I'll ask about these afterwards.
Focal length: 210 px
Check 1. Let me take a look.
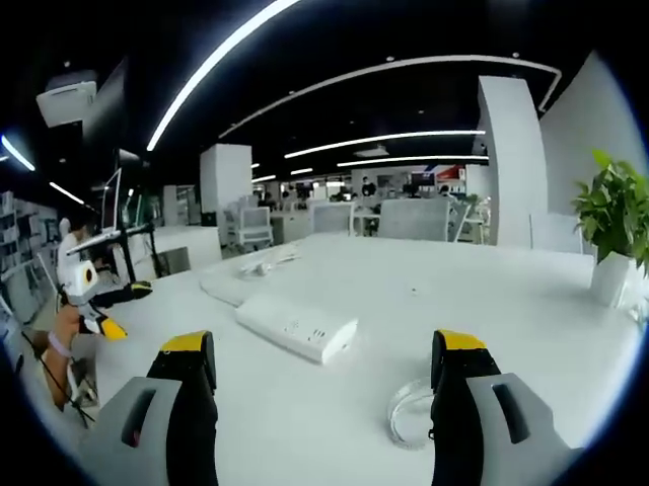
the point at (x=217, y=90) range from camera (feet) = 7.1
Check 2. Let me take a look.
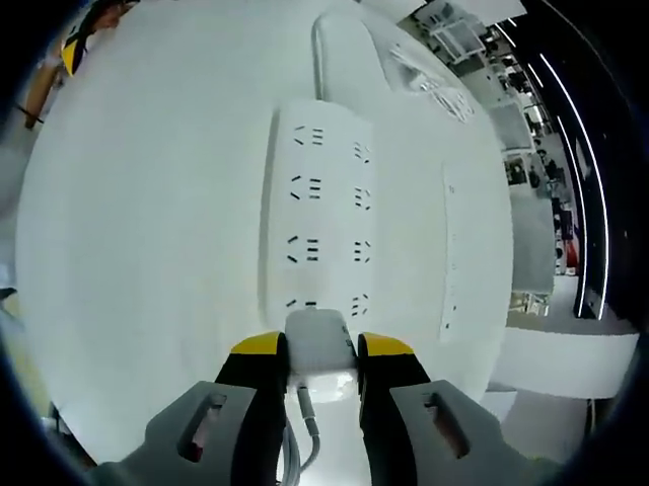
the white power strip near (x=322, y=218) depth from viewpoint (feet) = 0.5
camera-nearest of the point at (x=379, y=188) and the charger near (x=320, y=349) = charger near (x=320, y=349)
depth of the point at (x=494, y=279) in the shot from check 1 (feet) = 1.4
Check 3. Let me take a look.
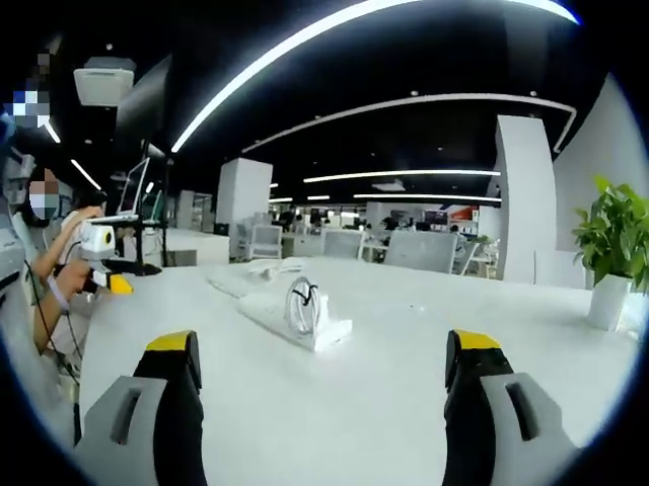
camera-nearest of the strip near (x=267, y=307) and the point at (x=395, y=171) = strip near (x=267, y=307)
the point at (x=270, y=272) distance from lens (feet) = 2.1
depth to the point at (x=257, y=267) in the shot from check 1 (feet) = 2.0
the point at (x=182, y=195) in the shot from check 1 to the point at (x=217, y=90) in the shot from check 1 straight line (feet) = 11.9
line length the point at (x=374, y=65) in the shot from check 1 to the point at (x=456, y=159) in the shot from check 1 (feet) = 10.6
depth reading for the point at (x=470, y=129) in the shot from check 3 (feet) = 7.2
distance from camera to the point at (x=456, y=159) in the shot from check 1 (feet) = 13.0
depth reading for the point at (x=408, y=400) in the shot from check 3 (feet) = 0.5
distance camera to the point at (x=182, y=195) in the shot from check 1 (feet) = 15.7
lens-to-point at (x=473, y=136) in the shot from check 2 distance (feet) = 1.3
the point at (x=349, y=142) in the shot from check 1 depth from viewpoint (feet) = 14.3
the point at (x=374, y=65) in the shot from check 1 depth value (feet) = 6.1
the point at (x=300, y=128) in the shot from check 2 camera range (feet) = 0.5
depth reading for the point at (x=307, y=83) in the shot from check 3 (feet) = 6.8
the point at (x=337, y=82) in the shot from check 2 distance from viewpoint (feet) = 0.7
